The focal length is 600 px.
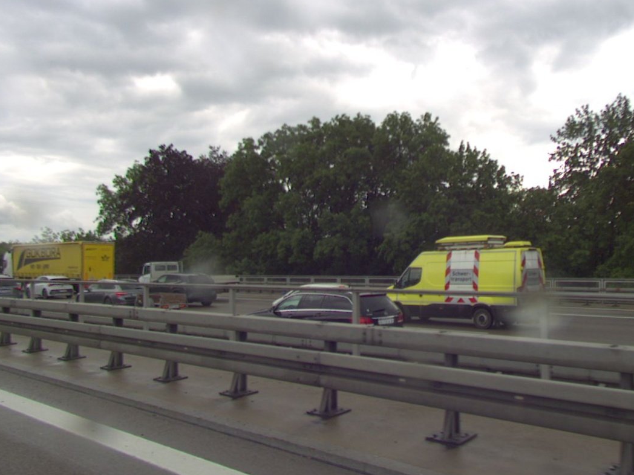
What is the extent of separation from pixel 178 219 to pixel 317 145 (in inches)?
856

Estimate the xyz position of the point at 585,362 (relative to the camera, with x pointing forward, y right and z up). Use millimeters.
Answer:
(12354, 5691, -2573)

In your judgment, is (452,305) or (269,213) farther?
(269,213)

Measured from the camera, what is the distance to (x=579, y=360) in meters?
12.5

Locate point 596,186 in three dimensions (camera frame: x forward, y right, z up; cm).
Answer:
(4251, 2026, 360)

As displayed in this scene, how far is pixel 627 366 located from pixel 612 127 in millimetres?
39248

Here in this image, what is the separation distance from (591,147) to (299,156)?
2562 cm

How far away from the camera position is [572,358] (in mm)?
12747

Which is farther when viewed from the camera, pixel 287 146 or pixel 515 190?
pixel 287 146

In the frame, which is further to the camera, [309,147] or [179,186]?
[179,186]

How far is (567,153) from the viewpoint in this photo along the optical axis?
47.0 meters

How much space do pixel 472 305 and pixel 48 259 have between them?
41.6 meters

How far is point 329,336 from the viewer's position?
13653mm

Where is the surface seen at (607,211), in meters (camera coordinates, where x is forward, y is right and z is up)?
(40.16, 19.94, 1.72)

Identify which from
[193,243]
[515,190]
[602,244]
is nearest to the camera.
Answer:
[602,244]

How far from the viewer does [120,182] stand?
81021 millimetres

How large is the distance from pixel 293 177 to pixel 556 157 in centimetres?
2272

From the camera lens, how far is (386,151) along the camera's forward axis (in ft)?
173

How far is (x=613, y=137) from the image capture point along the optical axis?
46192mm

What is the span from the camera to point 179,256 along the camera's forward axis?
239 feet

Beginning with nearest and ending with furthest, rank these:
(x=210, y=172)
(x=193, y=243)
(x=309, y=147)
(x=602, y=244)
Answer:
(x=602, y=244), (x=309, y=147), (x=193, y=243), (x=210, y=172)

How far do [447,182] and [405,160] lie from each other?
273 inches

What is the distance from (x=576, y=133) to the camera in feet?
161
